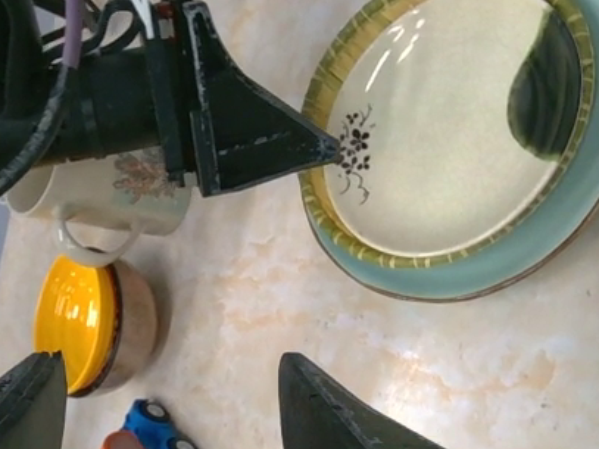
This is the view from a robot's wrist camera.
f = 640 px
Seen from the camera, the surface at (593, 249) lies at a depth of 0.347 metres.
In this photo, of the surface at (78, 336) and the surface at (505, 240), the more distant one is the surface at (78, 336).
Between the surface at (140, 384) and the surface at (455, 242), the more distant from the lens is the surface at (140, 384).
Measured from the camera, the surface at (484, 301) is 0.376 metres away.
The surface at (593, 249) and the surface at (156, 78) sit about 0.237 metres from each other.
The surface at (505, 240) and the surface at (455, 242) sit about 0.027 metres from each other.
The real-world distance between the surface at (78, 336) and the surface at (140, 384) is approximately 0.083 metres.
